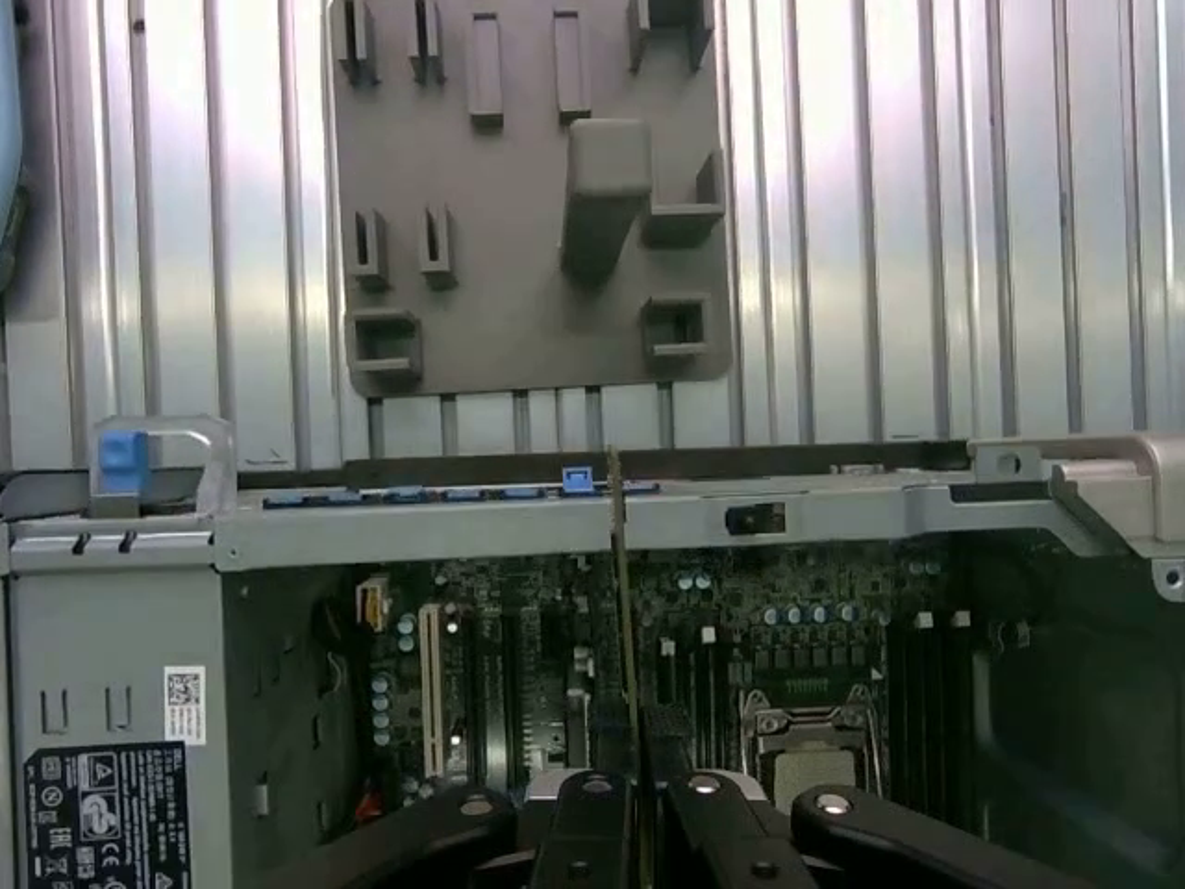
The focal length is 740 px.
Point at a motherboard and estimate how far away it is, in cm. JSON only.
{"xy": [787, 662], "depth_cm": 38.8}
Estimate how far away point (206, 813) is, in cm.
23.5
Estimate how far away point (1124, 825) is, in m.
0.293
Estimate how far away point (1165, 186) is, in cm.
42.3
